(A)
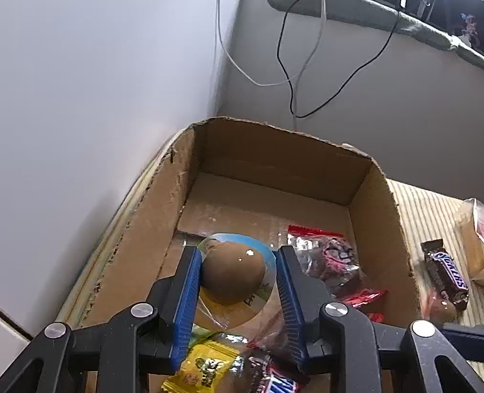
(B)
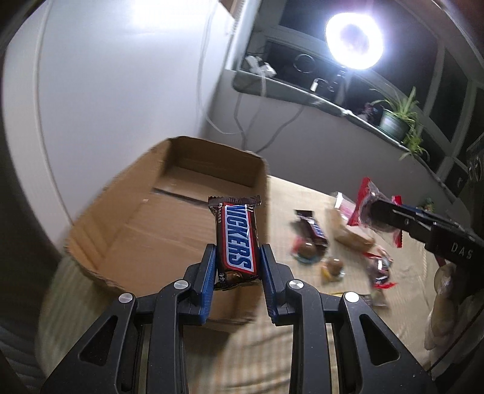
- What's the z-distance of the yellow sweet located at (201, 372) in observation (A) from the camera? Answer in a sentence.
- In camera coordinates, the yellow sweet located at (201, 372) in observation (A) has a depth of 14.3 cm.
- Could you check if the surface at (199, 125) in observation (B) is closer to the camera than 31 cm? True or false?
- False.
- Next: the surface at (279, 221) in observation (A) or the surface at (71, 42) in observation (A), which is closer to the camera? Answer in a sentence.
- The surface at (279, 221) in observation (A) and the surface at (71, 42) in observation (A) differ in depth, and the closer of them is the surface at (71, 42) in observation (A).
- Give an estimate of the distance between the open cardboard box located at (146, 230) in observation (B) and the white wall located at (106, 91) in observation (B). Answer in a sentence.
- As the crow flies, the open cardboard box located at (146, 230) in observation (B) to the white wall located at (106, 91) in observation (B) is 18.1 cm.
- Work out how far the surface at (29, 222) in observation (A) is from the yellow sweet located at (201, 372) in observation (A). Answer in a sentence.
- The real-world distance between the surface at (29, 222) in observation (A) and the yellow sweet located at (201, 372) in observation (A) is approximately 12.5 cm.
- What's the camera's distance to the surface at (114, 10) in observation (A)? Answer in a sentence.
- From where the picture was taken, the surface at (114, 10) in observation (A) is about 14.4 cm away.
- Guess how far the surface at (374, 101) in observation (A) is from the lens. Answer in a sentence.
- The surface at (374, 101) in observation (A) appears at a camera distance of 59.1 cm.
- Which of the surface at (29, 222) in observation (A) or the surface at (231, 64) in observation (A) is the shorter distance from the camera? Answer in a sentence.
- Of the surface at (29, 222) in observation (A) and the surface at (231, 64) in observation (A), the camera is closer to the surface at (29, 222) in observation (A).
